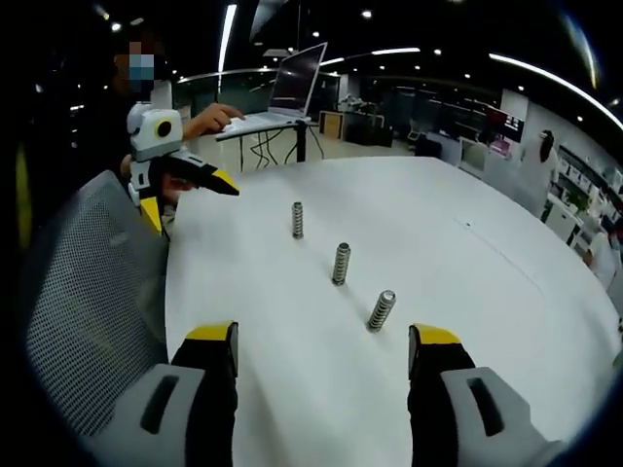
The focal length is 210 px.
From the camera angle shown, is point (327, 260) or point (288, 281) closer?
point (288, 281)

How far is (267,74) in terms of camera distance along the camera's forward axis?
4.058 meters

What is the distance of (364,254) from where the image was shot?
11.81 inches

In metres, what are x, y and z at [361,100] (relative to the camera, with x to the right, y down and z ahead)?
(1.033, -3.304, 4.115)

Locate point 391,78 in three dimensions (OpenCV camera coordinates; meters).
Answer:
(1.878, -4.097, 3.886)

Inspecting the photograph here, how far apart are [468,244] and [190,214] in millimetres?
573

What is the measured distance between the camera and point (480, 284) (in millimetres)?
248

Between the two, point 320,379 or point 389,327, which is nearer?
point 320,379

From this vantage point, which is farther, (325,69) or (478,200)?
(325,69)

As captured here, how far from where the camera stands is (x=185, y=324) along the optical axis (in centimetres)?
18.4

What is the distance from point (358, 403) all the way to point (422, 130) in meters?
5.065

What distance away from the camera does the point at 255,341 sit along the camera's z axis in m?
0.183

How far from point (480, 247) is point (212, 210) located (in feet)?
1.826

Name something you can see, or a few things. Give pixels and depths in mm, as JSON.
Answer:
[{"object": "open laptop", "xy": [297, 83], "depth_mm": 502}]

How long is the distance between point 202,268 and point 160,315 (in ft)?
0.321

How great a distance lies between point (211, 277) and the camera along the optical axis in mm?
246

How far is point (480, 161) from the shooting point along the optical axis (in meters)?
1.749

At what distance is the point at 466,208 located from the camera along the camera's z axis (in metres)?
0.467
